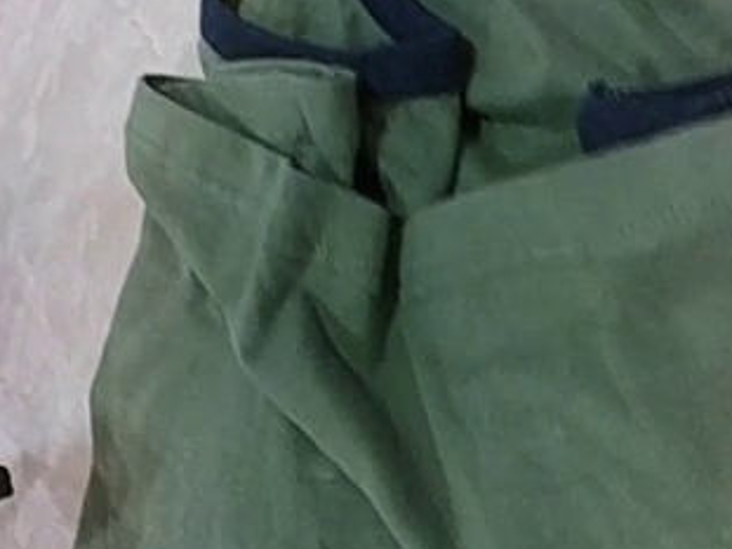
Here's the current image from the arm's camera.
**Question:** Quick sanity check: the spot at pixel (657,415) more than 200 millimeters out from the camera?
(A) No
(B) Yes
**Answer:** A

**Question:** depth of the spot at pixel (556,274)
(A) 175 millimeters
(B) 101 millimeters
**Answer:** A

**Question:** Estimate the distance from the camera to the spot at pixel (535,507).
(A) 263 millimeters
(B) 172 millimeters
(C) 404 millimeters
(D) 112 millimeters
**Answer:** B

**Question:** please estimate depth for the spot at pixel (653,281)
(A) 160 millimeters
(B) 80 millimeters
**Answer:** A

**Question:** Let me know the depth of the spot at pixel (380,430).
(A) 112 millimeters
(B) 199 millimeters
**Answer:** B

